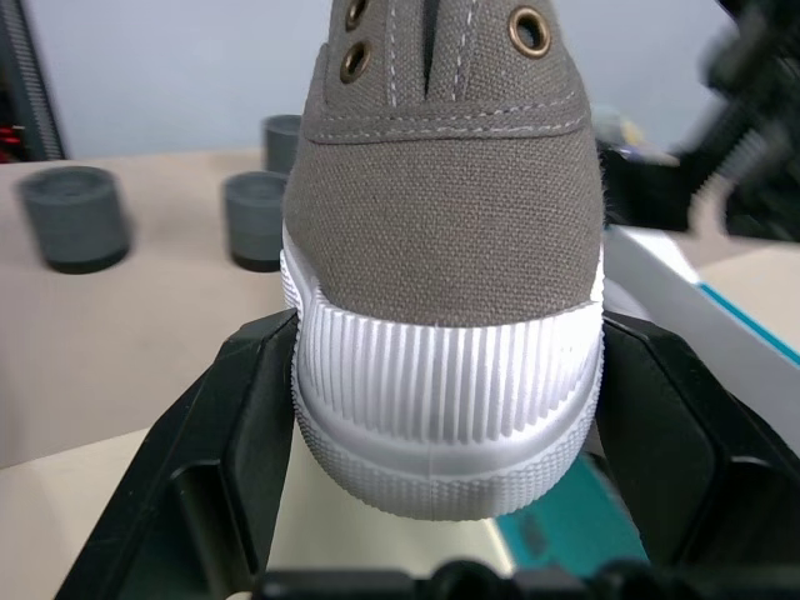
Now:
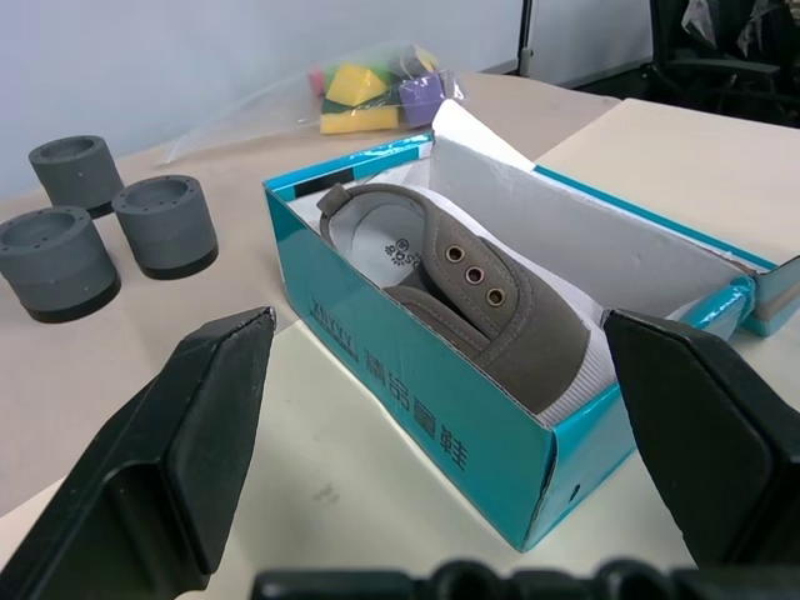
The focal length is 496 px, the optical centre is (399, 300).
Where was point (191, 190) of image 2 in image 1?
hidden
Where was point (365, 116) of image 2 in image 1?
hidden
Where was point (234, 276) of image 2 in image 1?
hidden
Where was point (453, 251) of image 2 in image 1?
hidden
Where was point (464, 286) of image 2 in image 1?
hidden
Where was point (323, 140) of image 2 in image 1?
hidden
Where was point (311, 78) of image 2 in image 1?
hidden
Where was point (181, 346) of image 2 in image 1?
on the gripper
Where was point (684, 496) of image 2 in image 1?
on the gripper
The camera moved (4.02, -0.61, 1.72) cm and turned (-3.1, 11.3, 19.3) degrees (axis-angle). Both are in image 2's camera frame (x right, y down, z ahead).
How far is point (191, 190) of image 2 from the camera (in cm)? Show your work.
In image 1: hidden, so can't triangulate
Depth ≈ 36.3 cm
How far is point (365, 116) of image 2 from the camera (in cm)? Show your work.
In image 1: hidden, so can't triangulate
Depth ≈ 56.4 cm
